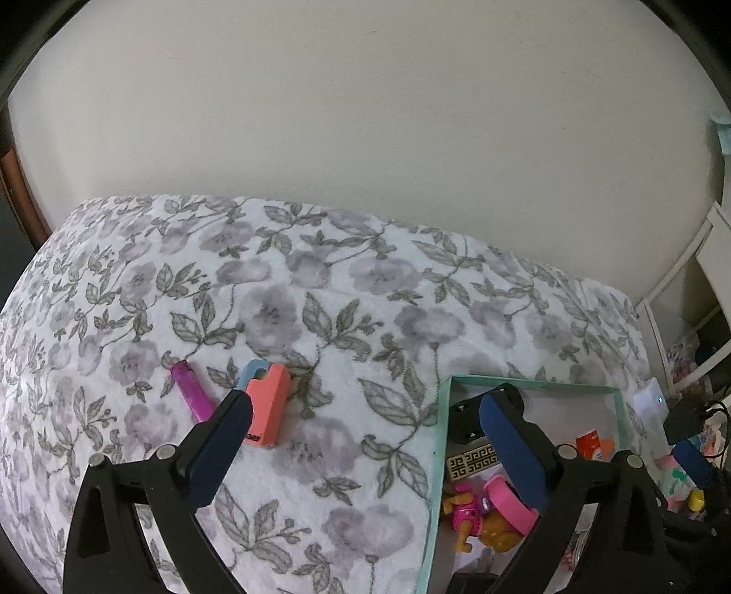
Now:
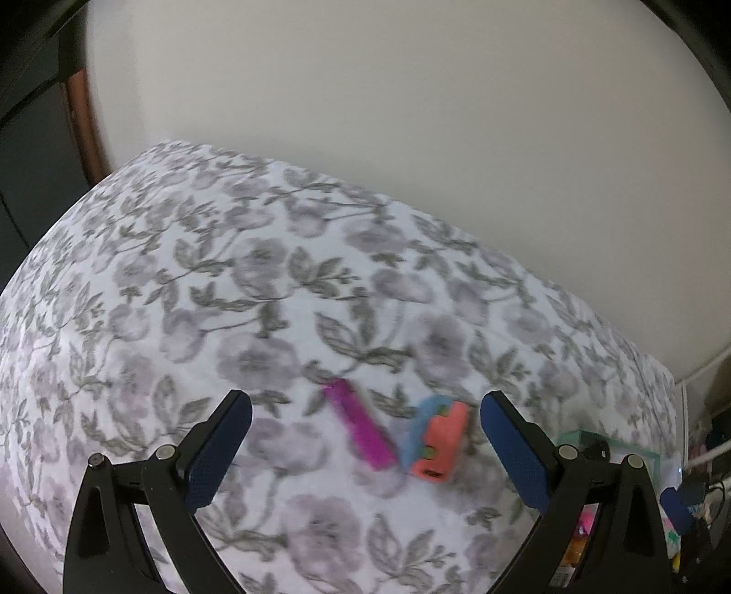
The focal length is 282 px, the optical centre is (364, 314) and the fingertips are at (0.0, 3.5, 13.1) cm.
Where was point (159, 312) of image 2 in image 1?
[77, 342]
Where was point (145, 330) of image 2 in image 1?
[68, 358]
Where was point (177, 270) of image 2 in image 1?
[86, 307]
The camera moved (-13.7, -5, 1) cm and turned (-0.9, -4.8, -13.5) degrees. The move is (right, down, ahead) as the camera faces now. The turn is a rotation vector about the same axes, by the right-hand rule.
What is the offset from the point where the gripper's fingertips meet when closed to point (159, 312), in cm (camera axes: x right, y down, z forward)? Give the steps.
In image 1: (77, 342)
Lens distortion: too large to triangulate
Estimated depth ≈ 23.1 cm
Right of the camera ≈ -20.8 cm
Down from the camera ≈ -0.2 cm
Offset = (right, down, depth) - fingertips = (-20.8, -0.2, 23.1) - (0.0, 3.5, 13.1) = (-20.8, -3.7, 10.0) cm
Would the fingertips close on that exact spot? no
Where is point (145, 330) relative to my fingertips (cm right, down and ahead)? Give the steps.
In image 1: (68, 358)
Lens distortion: too large to triangulate
Estimated depth ≈ 21.7 cm
Right of the camera ≈ -21.8 cm
Down from the camera ≈ 1.6 cm
Offset = (right, down, depth) - fingertips = (-21.8, 1.6, 21.7) - (0.0, 3.5, 13.1) = (-21.8, -1.9, 8.6) cm
Would the fingertips close on that exact spot? no
